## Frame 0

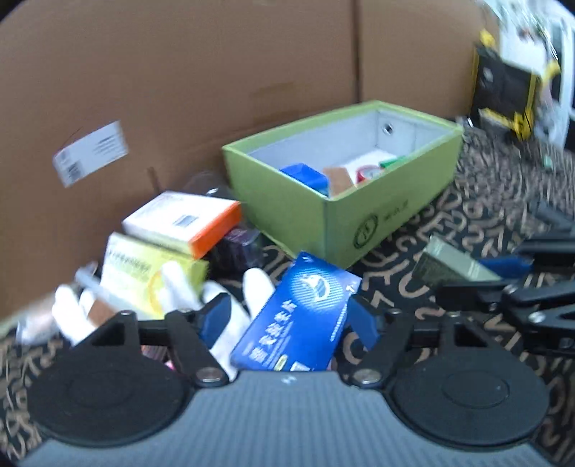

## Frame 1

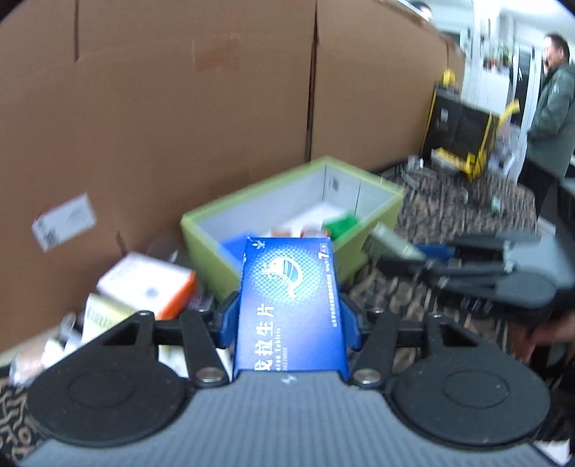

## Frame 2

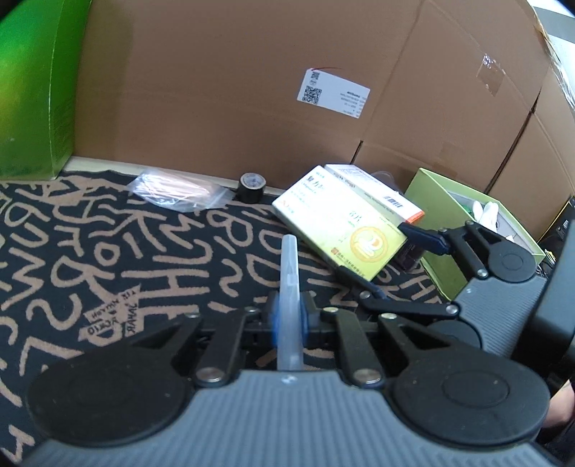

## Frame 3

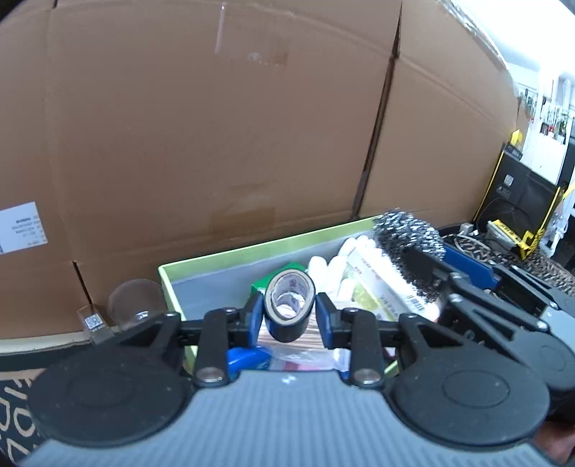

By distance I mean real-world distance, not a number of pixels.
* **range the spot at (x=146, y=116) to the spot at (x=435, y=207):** 49.2 centimetres
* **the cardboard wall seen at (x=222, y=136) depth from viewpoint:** 21.4 centimetres
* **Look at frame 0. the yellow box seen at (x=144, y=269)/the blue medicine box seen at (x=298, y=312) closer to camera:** the blue medicine box
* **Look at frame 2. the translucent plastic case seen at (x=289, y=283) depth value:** 15.3 centimetres
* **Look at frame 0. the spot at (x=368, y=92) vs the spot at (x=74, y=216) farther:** the spot at (x=368, y=92)
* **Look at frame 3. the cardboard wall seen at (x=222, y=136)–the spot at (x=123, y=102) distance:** 9.1 centimetres
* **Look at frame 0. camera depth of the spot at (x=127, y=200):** 27.2 centimetres
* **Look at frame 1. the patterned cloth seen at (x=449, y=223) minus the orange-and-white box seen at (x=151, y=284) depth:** 21.1 centimetres
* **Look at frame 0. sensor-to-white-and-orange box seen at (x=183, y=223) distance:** 23.4 centimetres
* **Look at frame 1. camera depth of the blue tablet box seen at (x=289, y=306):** 11.7 centimetres
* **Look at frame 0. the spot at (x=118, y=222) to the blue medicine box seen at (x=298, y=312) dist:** 24.3 centimetres
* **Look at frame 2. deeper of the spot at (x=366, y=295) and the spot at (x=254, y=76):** the spot at (x=254, y=76)
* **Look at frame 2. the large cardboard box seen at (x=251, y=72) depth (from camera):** 24.0 centimetres
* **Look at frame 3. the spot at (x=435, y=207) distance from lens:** 46.3 centimetres
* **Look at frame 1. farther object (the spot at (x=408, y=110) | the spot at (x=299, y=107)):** the spot at (x=408, y=110)
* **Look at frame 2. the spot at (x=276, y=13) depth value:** 20.0 centimetres
